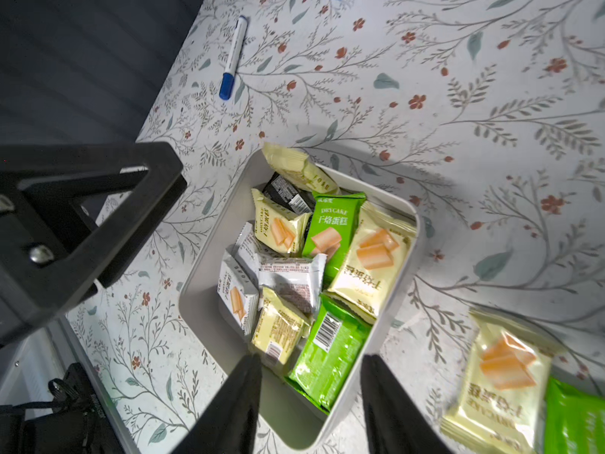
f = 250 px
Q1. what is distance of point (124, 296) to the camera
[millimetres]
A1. 410

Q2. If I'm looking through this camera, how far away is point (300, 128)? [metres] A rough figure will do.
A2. 0.33

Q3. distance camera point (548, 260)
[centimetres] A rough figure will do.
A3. 18

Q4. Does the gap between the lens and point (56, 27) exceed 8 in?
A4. yes

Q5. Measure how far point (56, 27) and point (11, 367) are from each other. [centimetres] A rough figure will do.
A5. 59

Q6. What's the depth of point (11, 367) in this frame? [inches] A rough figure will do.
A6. 21

